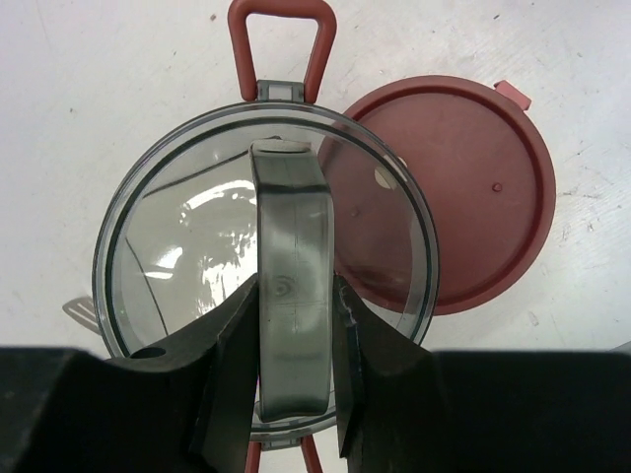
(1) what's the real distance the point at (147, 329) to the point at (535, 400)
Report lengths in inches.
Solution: 6.1 in
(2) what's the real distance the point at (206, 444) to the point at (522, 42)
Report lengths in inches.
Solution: 14.9 in
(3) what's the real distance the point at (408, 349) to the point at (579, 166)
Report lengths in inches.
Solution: 13.2 in
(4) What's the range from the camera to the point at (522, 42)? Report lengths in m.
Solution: 0.322 m
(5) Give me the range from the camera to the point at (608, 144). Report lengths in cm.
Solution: 31.8 cm
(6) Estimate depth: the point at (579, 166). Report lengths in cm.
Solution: 32.7 cm
